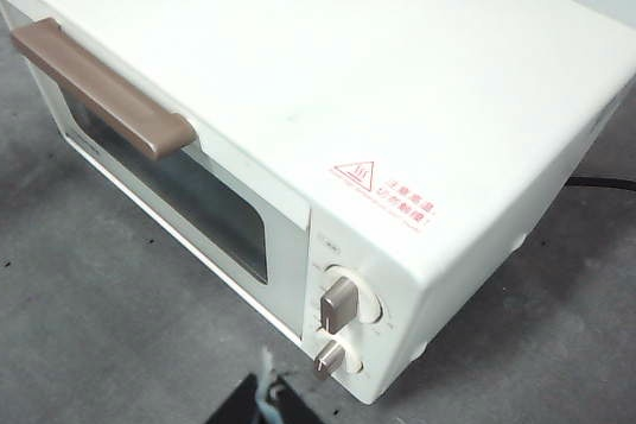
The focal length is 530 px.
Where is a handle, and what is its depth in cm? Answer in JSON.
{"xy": [157, 131], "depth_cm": 27.2}
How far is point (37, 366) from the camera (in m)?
0.41
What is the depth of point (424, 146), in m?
0.25
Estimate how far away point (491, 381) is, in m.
0.41
